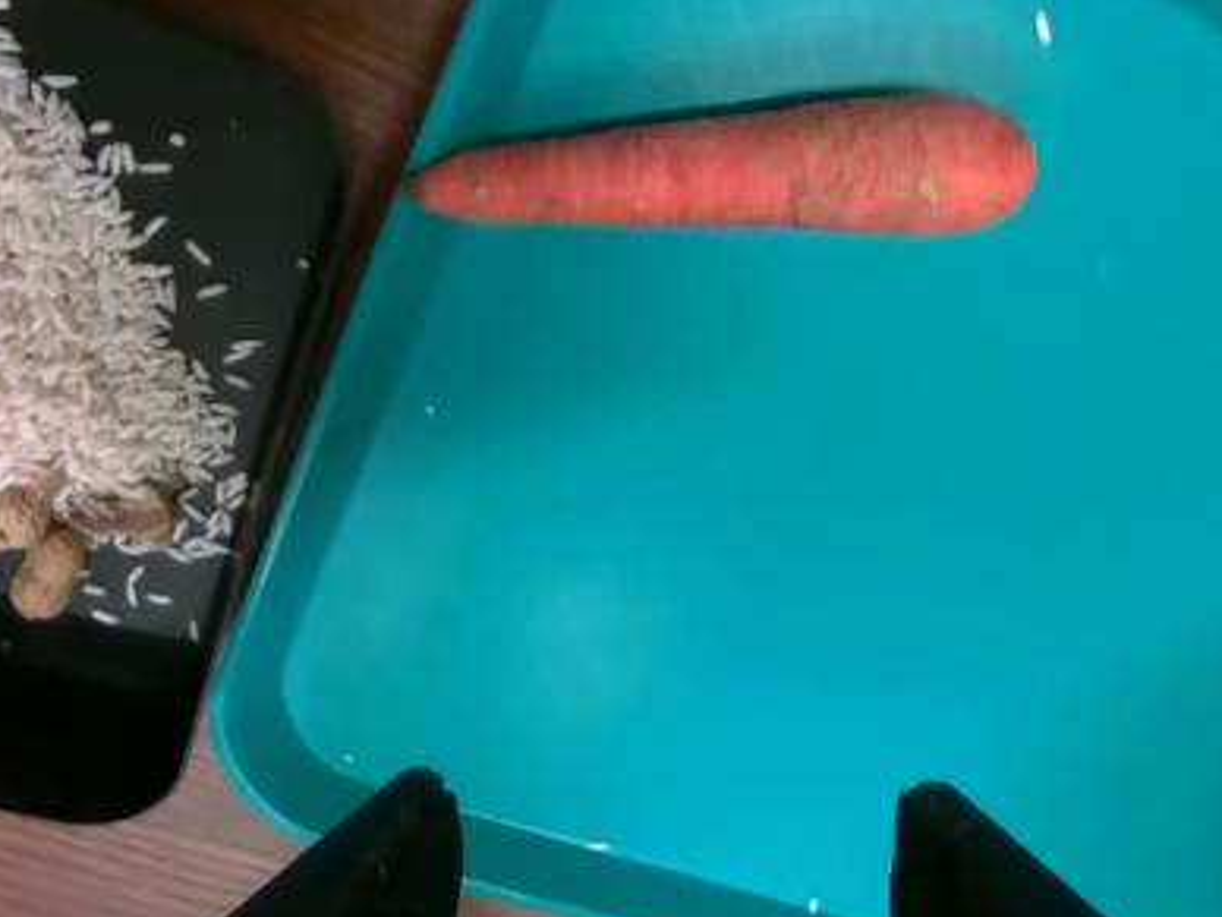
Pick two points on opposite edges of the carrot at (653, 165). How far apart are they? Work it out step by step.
True span ≈ 12.3 cm
Edge pixels: (433, 165), (1034, 165)
Span in pixels = 1034 - 433 = 601 px
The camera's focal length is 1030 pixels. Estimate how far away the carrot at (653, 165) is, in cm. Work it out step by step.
Distance = focal length * true span / span in pixels = 1030 * 12.3 / 601 = 21.1 cm
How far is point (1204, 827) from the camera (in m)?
0.334
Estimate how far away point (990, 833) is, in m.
0.079
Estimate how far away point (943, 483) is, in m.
0.268
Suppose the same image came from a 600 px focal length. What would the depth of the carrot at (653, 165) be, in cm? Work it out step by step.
Distance = focal length * true span / span in pixels = 600 * 12.3 / 601 = 12.3 cm
